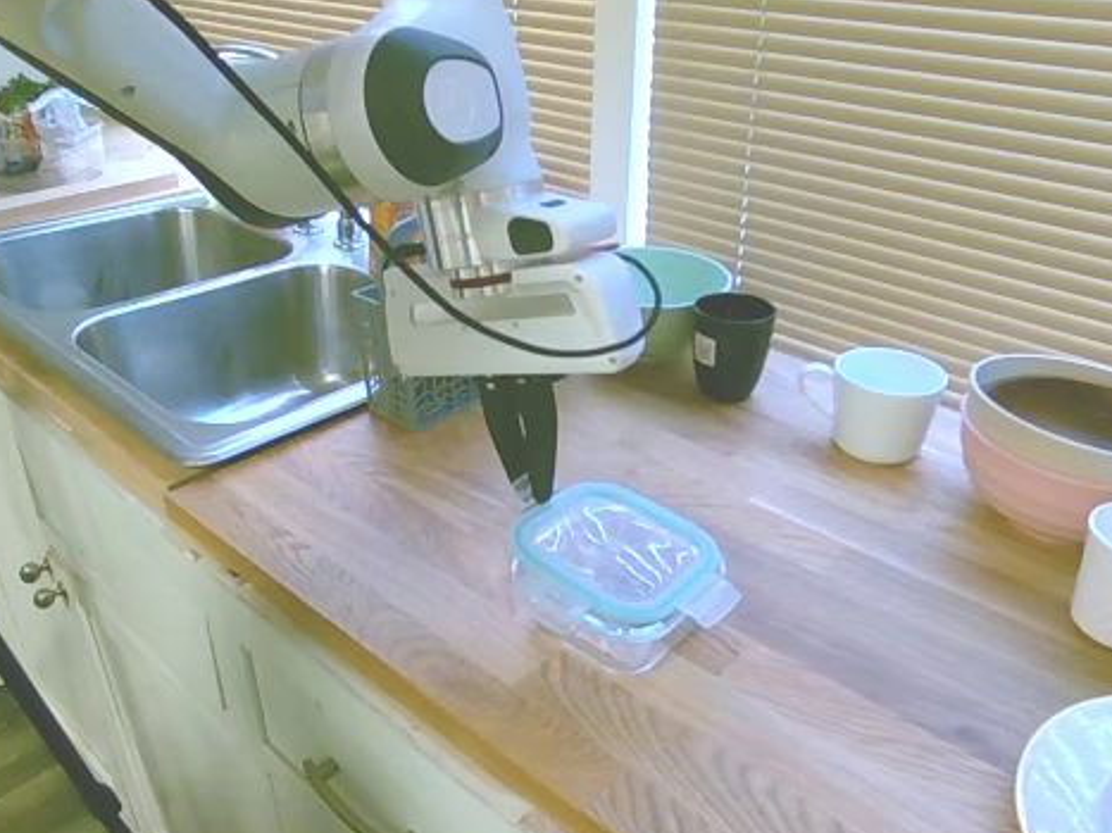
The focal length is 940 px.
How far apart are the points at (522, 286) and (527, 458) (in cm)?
12.8
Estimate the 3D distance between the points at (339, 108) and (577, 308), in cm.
18.7
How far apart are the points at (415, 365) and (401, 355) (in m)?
0.014
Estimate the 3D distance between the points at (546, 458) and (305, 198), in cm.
24.4
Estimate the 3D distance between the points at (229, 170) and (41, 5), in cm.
17.3
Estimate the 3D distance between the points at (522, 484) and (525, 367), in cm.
9.4
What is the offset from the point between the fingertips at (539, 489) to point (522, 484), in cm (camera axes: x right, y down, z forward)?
-1.2, -0.4, -0.7
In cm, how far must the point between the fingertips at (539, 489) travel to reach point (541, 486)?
1.5
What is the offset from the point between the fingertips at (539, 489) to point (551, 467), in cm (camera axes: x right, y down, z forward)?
0.9, -1.6, -0.9
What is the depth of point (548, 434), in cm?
67.2
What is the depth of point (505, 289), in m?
0.625
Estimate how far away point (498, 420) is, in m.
0.677
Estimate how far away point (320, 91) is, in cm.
50.5
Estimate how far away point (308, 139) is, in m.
0.517
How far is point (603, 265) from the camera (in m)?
0.588
